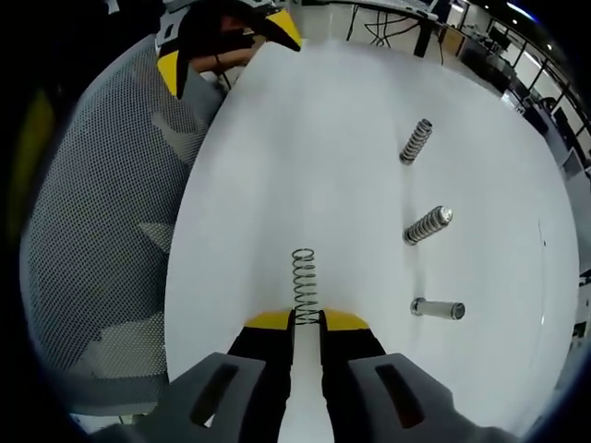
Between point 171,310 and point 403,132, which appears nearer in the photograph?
point 171,310

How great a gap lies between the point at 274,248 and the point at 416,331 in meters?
0.150

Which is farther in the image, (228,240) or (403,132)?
(403,132)

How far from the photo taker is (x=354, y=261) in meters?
0.158

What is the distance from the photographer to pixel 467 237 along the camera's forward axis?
0.158m

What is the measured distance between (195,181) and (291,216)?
0.120 meters

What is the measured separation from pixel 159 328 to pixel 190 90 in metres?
0.301

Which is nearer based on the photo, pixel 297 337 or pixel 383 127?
pixel 297 337

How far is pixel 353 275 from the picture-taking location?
0.508 feet

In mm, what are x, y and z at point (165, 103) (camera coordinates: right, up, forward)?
(-174, 154, 165)

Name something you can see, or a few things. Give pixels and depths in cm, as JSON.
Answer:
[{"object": "loose spring", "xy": [304, 282], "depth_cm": 15.4}, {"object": "bare pin", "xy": [438, 309], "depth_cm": 10.5}]

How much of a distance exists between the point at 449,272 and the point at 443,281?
0.44 inches

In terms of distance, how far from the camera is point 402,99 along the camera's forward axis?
22.5cm

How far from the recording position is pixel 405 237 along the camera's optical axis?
0.525 feet

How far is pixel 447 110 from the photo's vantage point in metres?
0.222

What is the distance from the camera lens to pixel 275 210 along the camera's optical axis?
17.5 centimetres

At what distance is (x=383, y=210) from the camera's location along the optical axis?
0.171 meters

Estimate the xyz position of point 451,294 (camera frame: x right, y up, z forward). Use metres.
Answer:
(0.144, -0.068, 0.142)
